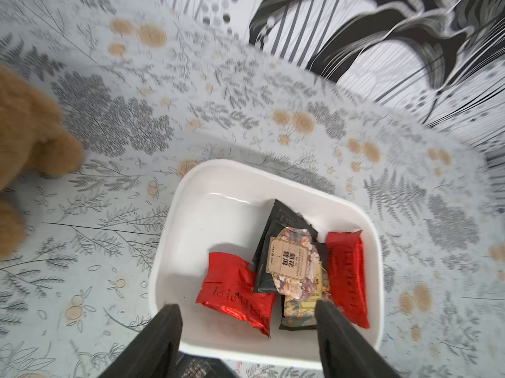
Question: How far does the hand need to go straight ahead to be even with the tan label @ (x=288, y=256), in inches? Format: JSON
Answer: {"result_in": 4.9}

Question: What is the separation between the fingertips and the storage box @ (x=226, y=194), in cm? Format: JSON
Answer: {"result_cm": 18.3}

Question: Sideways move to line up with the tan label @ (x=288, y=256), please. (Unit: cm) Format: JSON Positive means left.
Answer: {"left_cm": -5.1}

